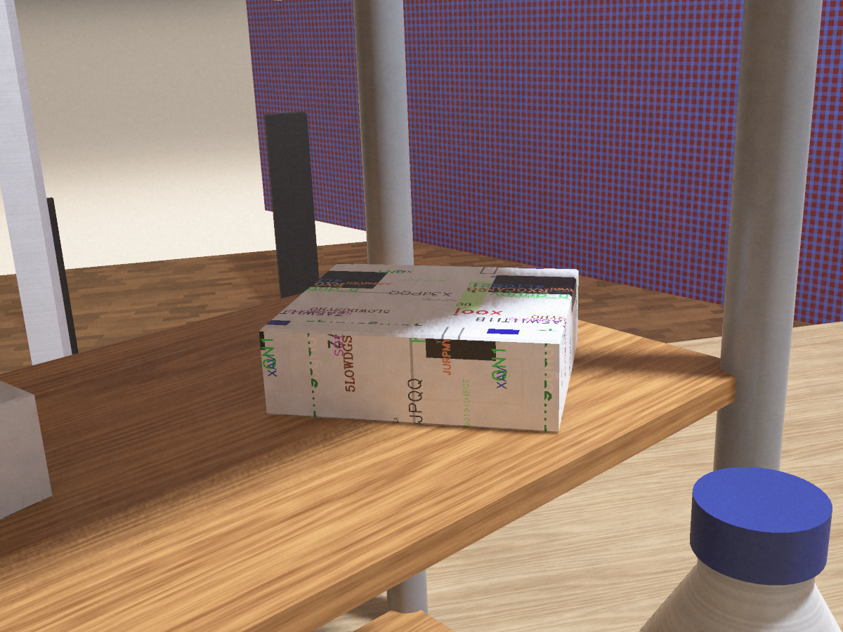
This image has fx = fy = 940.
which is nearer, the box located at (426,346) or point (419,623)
Comparing the box located at (426,346) and point (419,623), the smaller distance from the camera belongs to the box located at (426,346).
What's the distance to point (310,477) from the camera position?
From the lens, point (310,477) is about 24.8cm away.
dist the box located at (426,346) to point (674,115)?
The segment joining the box located at (426,346) and point (674,115) has a length of 361.0cm.
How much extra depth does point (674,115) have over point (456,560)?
The distance from the camera to point (674,115) exceeds that to point (456,560) by 310.7cm.
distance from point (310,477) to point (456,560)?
distance from point (310,477) to point (456,560) is roughly 31.9cm
